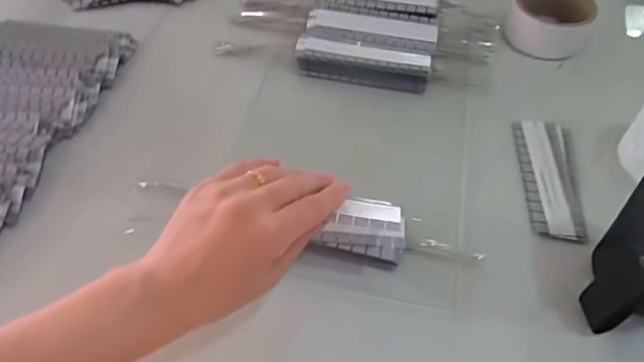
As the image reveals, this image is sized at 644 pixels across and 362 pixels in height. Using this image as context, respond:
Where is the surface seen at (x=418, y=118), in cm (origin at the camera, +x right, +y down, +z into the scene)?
(9.2, -5.9, 47.4)

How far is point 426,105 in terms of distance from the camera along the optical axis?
483 millimetres

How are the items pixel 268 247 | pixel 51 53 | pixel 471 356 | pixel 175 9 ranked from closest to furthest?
pixel 268 247
pixel 471 356
pixel 51 53
pixel 175 9

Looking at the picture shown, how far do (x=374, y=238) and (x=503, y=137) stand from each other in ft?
0.577

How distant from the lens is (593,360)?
0.342 meters

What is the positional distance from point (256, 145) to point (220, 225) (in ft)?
0.558

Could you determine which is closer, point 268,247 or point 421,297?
point 268,247

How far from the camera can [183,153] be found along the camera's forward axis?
1.452 feet

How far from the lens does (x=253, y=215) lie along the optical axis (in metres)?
0.287

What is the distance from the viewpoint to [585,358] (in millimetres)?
343

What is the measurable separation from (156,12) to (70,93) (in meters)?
0.161

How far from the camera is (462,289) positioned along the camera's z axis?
1.201 ft

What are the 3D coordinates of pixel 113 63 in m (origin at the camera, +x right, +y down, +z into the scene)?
(-0.206, -0.116, 0.493)

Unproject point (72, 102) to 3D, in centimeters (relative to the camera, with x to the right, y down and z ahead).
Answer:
(-22.5, -7.1, 45.0)

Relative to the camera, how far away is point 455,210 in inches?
16.19

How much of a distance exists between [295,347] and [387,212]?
11.2 centimetres

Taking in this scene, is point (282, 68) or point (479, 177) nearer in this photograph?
point (479, 177)

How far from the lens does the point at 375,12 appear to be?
1.726ft

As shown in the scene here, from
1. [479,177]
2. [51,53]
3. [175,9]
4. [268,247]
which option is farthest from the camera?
[175,9]

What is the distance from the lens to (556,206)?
414 millimetres

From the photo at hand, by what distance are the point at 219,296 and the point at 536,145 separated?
0.322 meters

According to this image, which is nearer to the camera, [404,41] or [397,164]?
[397,164]

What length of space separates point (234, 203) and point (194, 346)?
11.6cm
